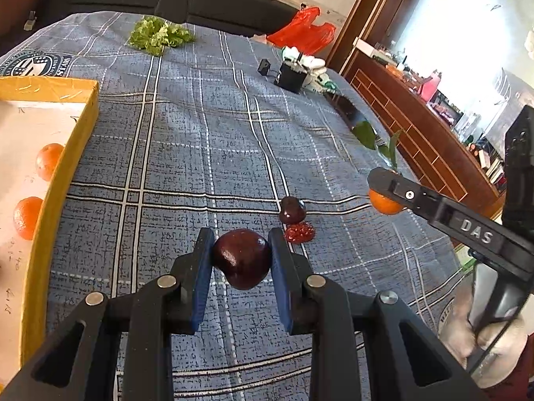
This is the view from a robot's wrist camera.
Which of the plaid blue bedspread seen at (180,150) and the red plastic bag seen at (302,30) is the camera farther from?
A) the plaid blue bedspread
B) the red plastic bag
B) the red plastic bag

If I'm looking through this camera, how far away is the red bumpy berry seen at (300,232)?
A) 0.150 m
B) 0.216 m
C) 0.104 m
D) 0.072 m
B) 0.216 m

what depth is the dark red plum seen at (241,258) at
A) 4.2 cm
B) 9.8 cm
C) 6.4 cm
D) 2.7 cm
B) 9.8 cm

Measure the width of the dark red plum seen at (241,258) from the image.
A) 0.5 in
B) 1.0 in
B) 1.0 in

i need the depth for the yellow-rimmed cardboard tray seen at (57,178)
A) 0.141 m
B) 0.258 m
A) 0.141 m

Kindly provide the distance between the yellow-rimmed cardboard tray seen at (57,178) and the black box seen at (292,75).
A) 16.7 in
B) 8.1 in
A) 16.7 in

